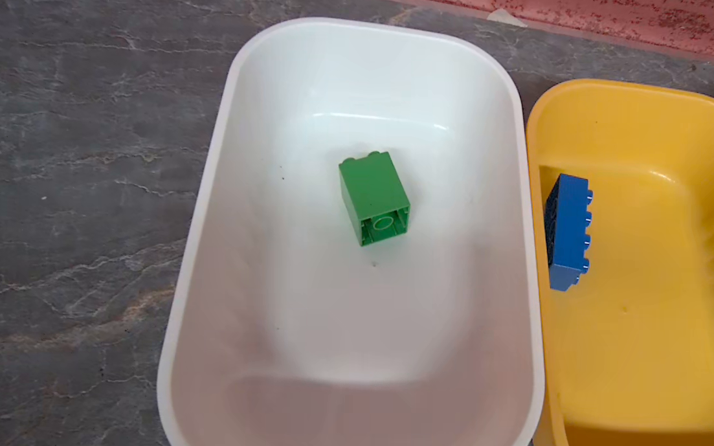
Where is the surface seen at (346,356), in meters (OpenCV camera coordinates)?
(-0.005, 0.073, 0.252)

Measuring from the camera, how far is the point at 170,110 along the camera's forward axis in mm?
343

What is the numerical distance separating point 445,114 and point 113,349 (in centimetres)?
24.0

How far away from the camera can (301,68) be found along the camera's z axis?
0.985 ft

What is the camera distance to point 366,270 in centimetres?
27.6

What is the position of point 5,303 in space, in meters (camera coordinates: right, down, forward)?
(-0.187, 0.044, 0.281)

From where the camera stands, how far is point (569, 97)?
0.266 metres

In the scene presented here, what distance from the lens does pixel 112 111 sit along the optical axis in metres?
0.343

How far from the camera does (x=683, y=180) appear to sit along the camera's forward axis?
0.287m

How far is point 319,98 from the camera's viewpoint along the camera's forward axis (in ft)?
1.041

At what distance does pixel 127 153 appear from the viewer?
12.85 inches

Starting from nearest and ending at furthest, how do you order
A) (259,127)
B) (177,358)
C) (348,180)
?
(177,358) → (348,180) → (259,127)

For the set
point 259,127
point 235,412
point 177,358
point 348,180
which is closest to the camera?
point 177,358

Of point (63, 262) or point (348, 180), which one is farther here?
point (63, 262)

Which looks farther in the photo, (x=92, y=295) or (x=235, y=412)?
(x=92, y=295)

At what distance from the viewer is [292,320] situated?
0.867 feet

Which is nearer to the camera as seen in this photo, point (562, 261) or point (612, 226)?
point (562, 261)

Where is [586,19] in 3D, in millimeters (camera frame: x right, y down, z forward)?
(216, -178, 398)

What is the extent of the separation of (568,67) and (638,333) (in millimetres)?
220

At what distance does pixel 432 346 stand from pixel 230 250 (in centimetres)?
12.2

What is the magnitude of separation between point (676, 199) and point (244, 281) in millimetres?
304

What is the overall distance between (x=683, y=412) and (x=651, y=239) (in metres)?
0.113

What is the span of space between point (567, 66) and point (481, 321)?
238 millimetres
